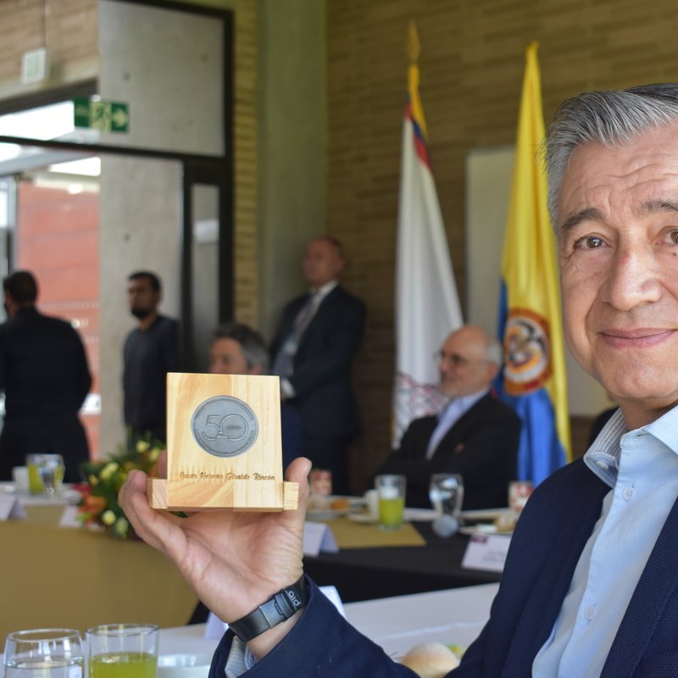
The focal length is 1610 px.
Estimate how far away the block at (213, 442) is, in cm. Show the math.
Opposite edges: (147, 486), (298, 485)
Real span ~ 11.5 cm
Apparent span = sqrt((298 - 147)**2 + (486 - 485)**2) = 151 px
Distance = focal length * real span / apparent span = 1610 * 11.5 / 151 = 122.6 cm
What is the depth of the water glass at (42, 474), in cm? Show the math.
Opposite edges: (48, 453), (48, 495)
Real span ~ 12.6 cm
Apparent span = 495 - 453 = 42 px
Distance = focal length * real span / apparent span = 1610 * 12.6 / 42 = 483.0 cm
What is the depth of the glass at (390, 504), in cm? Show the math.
Opposite edges: (390, 474), (390, 528)
Real span ~ 12.9 cm
Apparent span = 528 - 474 = 54 px
Distance = focal length * real span / apparent span = 1610 * 12.9 / 54 = 384.6 cm
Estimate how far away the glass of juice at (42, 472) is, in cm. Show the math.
Opposite edges: (48, 454), (48, 495)
Real span ~ 12.6 cm
Apparent span = 495 - 454 = 41 px
Distance = focal length * real span / apparent span = 1610 * 12.6 / 41 = 494.8 cm
